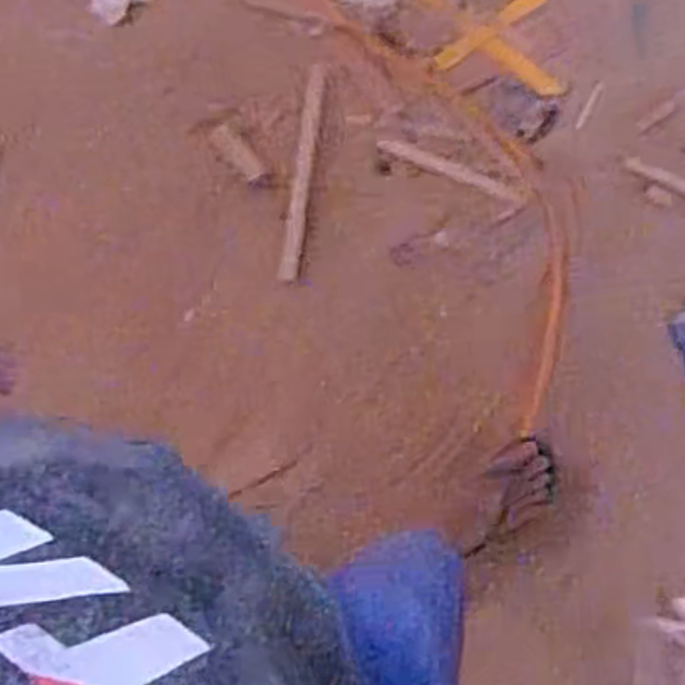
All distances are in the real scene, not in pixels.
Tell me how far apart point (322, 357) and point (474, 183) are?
36.8 cm

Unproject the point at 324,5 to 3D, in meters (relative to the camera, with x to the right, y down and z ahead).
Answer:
(-0.028, -0.556, 1.640)

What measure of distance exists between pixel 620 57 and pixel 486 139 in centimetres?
26.0

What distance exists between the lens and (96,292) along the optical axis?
5.407 feet

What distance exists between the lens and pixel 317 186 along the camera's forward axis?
5.335ft

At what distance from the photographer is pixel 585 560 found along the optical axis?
1479 millimetres

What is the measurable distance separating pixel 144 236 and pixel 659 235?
2.709 ft

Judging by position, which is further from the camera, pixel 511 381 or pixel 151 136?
pixel 151 136

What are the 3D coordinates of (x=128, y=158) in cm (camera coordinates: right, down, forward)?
(-34.4, -30.4, 168.7)

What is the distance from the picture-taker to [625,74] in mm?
1555

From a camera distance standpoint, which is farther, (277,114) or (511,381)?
(277,114)

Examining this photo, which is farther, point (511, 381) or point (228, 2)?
point (228, 2)

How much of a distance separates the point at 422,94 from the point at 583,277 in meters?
0.398

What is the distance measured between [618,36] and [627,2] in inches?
2.41

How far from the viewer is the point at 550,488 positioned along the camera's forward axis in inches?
56.93

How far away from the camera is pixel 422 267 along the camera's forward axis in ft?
5.155

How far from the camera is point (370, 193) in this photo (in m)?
1.607

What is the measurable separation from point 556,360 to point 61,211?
830 millimetres

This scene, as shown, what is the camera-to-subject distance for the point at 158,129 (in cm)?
168.2

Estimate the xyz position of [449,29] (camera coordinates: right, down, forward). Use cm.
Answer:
(17.5, -51.3, 160.0)

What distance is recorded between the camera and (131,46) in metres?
1.704
